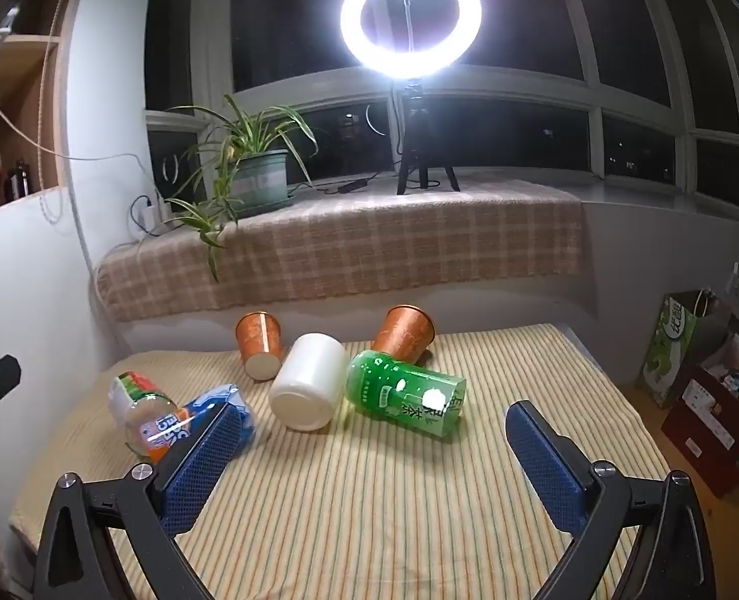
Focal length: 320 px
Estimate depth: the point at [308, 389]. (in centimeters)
Approx. 29.4 cm.

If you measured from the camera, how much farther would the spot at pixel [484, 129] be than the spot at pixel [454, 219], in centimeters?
Approx. 60.8 cm.

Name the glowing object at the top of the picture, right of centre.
A ring light

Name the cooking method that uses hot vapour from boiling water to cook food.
Steaming

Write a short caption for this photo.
Containers lying on a table at night

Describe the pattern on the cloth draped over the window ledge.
It has a checked pattern in pinkish-brown and cream.

